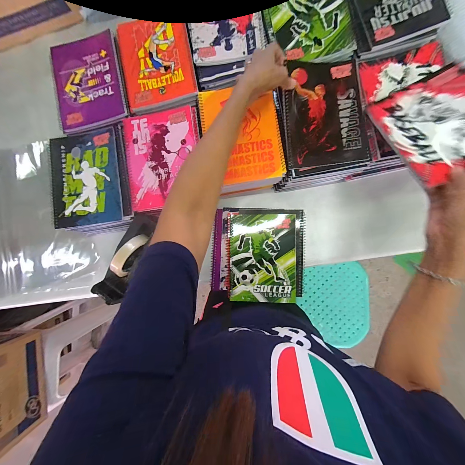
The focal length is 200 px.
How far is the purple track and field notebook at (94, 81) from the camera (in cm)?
45.3
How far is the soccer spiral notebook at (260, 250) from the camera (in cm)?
47.3
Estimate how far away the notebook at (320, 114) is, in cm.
39.0
